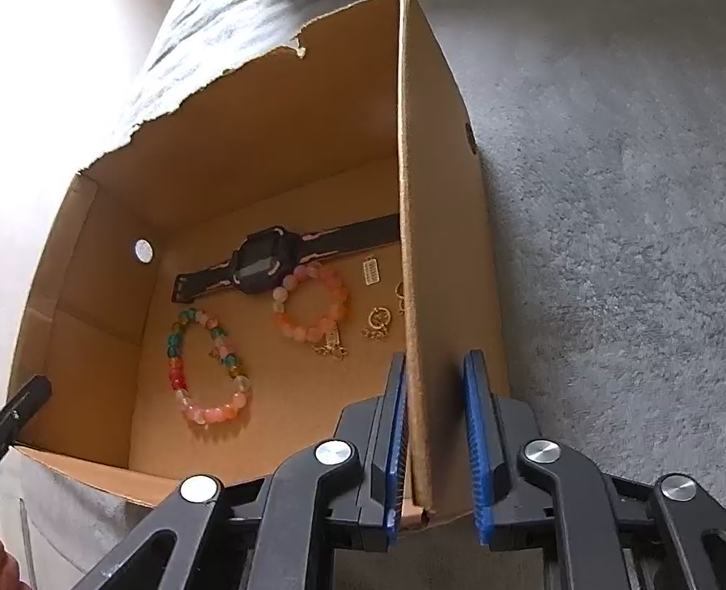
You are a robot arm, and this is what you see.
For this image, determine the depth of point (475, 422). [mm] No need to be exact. 90
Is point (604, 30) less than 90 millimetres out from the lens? no
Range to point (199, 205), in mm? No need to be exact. 313
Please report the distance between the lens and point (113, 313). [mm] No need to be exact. 303
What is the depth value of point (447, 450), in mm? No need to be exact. 100
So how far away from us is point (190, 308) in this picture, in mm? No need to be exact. 299
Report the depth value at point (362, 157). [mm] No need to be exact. 262
